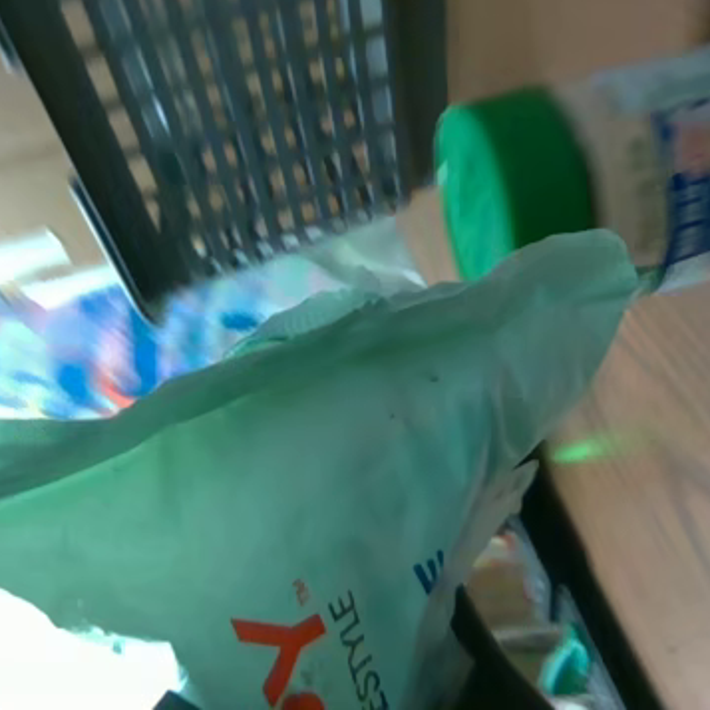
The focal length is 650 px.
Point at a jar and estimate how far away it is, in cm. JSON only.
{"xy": [661, 152], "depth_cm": 15.5}
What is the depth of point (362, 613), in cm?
7.0
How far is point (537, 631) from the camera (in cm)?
46.6
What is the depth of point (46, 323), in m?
0.981
